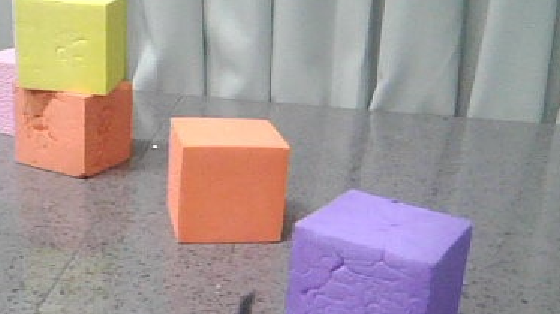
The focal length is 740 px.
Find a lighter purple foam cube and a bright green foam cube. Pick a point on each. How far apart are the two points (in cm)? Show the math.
Lighter purple foam cube: at (379, 263), depth ≈ 28.6 cm
Bright green foam cube: at (69, 32), depth ≈ 48.3 cm
Offset in the image plane ≈ 20.7 cm
Depth offset = 48.3 - 28.6 = 19.7 cm
Total distance = sqrt(offset in the image plane^2 + depth offset^2) = sqrt(20.7^2 + 19.7^2) = 28.6 cm
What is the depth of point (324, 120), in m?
0.712
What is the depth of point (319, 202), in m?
0.501
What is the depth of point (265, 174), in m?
0.413
